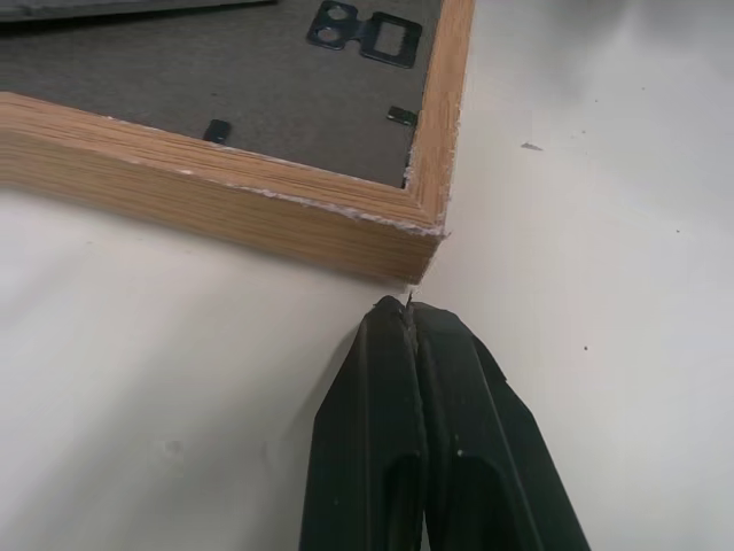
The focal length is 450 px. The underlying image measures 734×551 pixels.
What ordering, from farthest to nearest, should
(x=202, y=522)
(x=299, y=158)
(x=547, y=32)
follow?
(x=547, y=32) → (x=299, y=158) → (x=202, y=522)

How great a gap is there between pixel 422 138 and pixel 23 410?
9.7 cm

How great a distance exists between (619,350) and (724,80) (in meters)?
0.135

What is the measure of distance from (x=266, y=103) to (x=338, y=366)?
0.063m

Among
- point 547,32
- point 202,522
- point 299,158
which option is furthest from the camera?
point 547,32

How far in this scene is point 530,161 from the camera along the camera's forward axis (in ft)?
0.449

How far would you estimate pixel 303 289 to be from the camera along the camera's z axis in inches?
4.06

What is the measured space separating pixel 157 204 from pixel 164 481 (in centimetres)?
5.4

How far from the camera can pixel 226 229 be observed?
9.5cm

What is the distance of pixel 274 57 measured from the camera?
11.4 cm

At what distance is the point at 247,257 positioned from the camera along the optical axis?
104 mm

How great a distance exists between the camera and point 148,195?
90 millimetres

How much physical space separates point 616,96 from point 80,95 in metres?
0.166

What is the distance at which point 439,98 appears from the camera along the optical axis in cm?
10.2

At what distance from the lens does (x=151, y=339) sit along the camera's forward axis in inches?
3.76

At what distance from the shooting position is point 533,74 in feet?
0.522

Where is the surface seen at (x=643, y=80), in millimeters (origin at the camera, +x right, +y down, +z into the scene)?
(104, -73, 166)

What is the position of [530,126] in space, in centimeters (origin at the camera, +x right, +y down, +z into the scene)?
(5.3, -4.8, 14.5)

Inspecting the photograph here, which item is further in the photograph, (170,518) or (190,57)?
(190,57)

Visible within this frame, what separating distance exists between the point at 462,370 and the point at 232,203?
53 mm

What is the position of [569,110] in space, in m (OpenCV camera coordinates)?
(0.069, -0.056, 0.152)

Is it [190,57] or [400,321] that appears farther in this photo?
[190,57]

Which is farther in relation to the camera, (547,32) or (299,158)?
(547,32)
